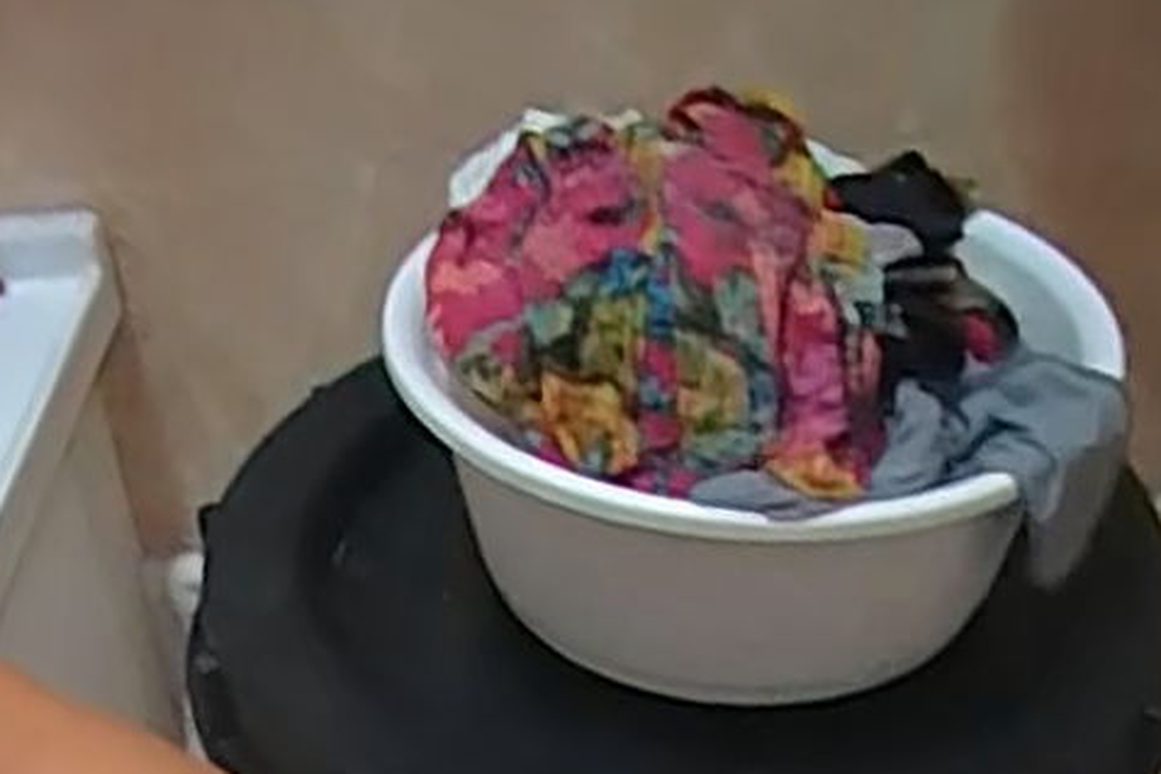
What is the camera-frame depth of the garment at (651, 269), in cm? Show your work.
Edge pixels: (422, 286), (877, 286)
Real size across the view ≈ 19.8 cm
Size in pixels = 877 − 422 = 455 px
Focal length ≈ 1680 px
Distance from the camera = focal length × real size ÷ size in pixels = 1680 × 19.8 ÷ 455 = 73.1 cm
